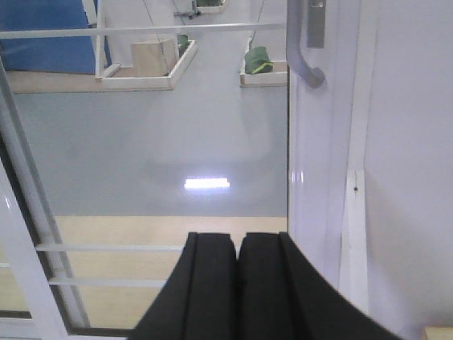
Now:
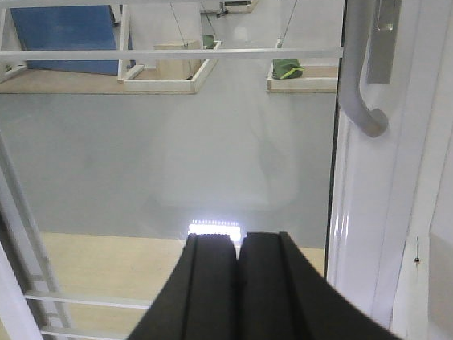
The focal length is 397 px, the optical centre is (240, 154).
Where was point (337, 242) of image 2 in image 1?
[294, 180]
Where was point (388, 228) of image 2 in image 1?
[332, 165]
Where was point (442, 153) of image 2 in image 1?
[367, 101]
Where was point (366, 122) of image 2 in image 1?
[308, 76]
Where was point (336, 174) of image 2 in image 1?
[289, 122]
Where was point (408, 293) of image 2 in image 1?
[349, 214]
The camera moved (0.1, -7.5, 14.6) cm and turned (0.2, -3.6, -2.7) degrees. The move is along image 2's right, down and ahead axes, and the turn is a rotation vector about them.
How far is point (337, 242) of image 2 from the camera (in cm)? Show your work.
Match in image 1: (294, 180)
Lens distortion: small
Corrected for the turn = (294, 180) rotated by (-0.2, 3.6, 2.7) degrees = (318, 185)
Parallax in y = 185 - 242 = -57 px
Pixels from centre = 185 - 154 = 31 px
Depth = (focal length * move down - pixels from centre * move ahead) / parallax = (397 * (-7.5) - 31 * 14.6) / (-57) = (-2977.5 - 452.6) / (-57) = -3430.1 / (-57) = 60.2 cm
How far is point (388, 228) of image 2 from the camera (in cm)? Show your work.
Match in image 1: (332, 165)
Lens distortion: small
Corrected for the turn = (332, 165) rotated by (-0.2, 3.6, 2.7) degrees = (358, 172)
Parallax in y = 172 - 228 = -56 px
Pixels from centre = 172 - 154 = 18 px
Depth = (focal length * move down - pixels from centre * move ahead) / parallax = (397 * (-7.5) - 18 * 14.6) / (-56) = (-2977.5 - 262.8) / (-56) = -3240.3 / (-56) = 57.9 cm
